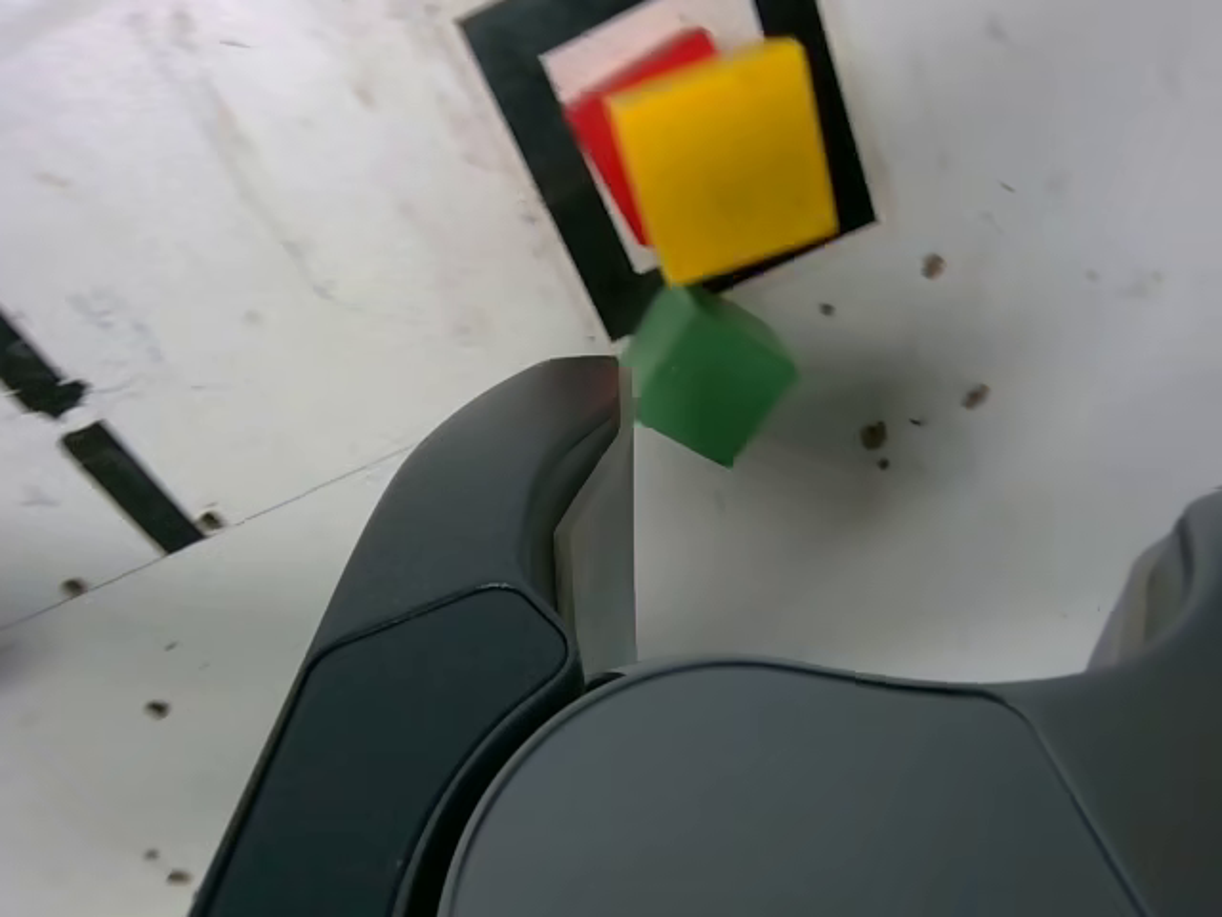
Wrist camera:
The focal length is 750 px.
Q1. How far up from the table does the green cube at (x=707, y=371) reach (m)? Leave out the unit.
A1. 0.039

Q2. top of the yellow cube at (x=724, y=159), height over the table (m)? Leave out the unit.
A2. 0.079

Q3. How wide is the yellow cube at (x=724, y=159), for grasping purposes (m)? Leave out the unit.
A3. 0.041

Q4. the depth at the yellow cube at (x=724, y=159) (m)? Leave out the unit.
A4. 0.157

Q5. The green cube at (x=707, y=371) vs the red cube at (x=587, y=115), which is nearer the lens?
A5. red cube

